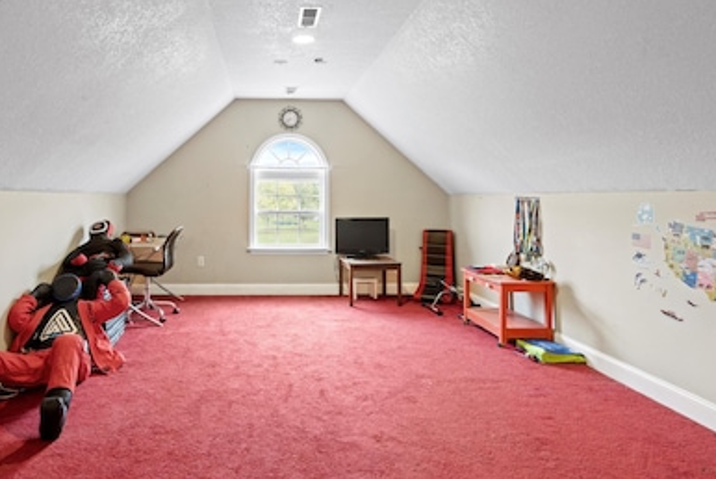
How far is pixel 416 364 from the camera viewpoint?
137 inches

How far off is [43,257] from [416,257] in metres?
4.29

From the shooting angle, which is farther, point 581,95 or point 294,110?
point 294,110

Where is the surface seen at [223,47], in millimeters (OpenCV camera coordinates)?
(-1147, -1620, 3281)

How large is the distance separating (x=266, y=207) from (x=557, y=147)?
3.38 metres

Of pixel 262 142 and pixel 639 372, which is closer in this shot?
pixel 639 372

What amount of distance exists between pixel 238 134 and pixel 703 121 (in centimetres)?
435

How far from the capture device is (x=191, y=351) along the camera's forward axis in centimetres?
339

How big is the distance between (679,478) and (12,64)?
11.4 ft

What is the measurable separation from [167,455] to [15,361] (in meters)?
1.19

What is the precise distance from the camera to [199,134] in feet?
16.7

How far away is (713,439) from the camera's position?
2.72 meters

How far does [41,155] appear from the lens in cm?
242

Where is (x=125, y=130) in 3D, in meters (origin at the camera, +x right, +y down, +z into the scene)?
(-1.95, -0.90, 3.16)

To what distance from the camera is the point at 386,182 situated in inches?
224

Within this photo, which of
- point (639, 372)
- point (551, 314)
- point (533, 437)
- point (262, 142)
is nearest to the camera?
point (533, 437)

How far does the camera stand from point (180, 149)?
5.05 meters

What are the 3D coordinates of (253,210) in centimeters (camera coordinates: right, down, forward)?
(-141, -39, 536)

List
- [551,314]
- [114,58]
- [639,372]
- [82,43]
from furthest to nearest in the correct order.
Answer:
[551,314] > [639,372] > [114,58] > [82,43]

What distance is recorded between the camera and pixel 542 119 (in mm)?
3083

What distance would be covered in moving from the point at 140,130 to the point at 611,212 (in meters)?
3.75

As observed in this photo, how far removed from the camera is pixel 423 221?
5.86m

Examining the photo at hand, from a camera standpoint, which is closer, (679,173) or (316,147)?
(679,173)
